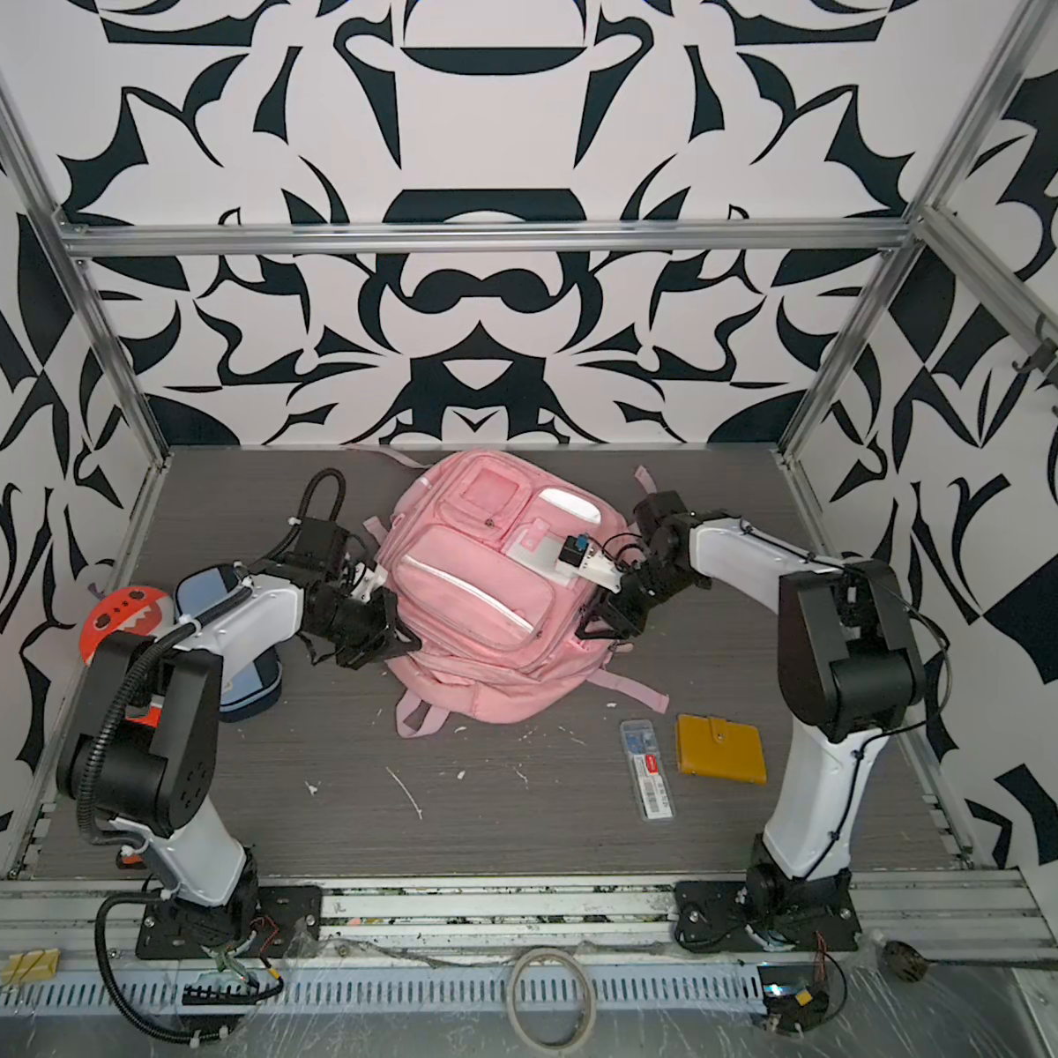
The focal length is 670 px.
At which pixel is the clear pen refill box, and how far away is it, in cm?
(639, 736), 88.3 cm
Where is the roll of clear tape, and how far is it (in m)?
(514, 1020), 0.680 m
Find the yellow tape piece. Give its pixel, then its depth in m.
(37, 964), 0.714 m
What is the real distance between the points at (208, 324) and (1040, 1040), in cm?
137.4
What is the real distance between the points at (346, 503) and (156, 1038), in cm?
60.7
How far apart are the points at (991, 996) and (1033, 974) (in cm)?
6.0
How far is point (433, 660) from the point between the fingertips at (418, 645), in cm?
3.5
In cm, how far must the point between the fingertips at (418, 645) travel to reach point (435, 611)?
5.1
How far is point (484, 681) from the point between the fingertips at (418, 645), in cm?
10.0
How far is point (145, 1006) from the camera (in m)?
0.710
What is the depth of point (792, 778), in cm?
62.6
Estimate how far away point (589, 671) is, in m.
0.942
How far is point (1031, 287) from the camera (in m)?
0.777
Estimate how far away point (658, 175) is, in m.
0.914
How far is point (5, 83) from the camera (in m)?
0.823
